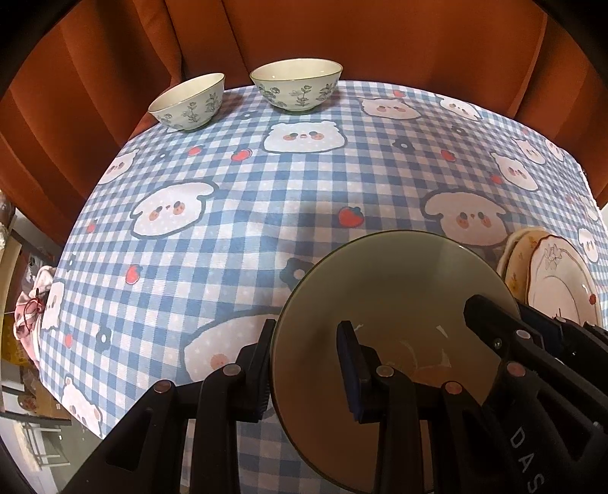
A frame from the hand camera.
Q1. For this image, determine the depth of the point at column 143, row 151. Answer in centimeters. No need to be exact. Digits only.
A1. 29

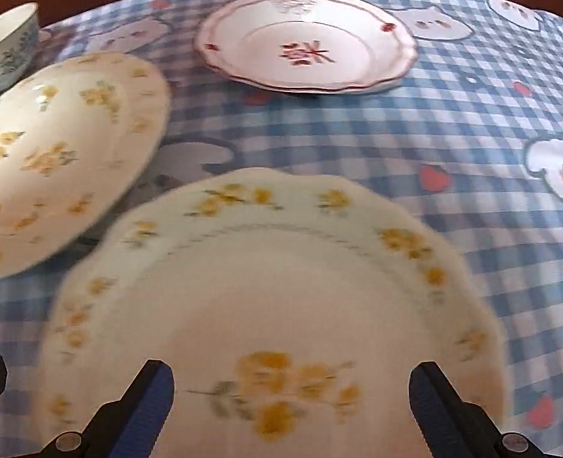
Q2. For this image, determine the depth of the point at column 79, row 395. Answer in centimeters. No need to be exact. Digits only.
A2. 14

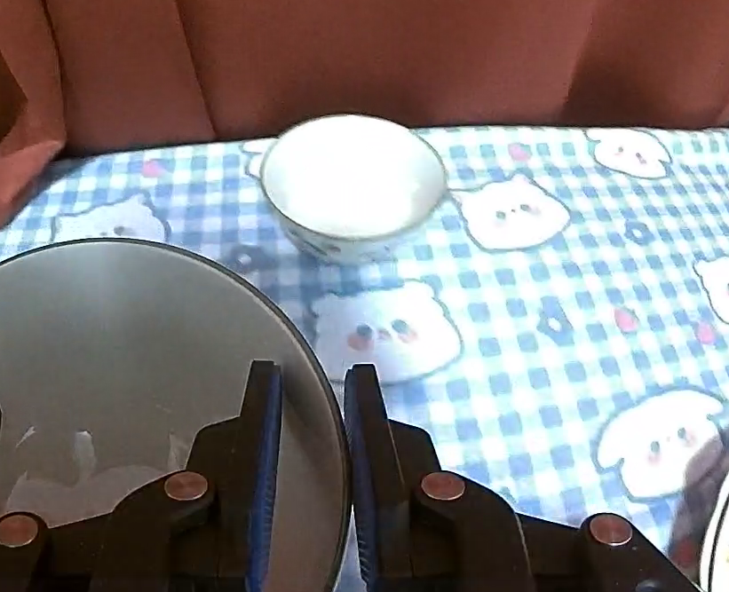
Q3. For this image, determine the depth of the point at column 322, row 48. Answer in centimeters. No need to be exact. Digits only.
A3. 41

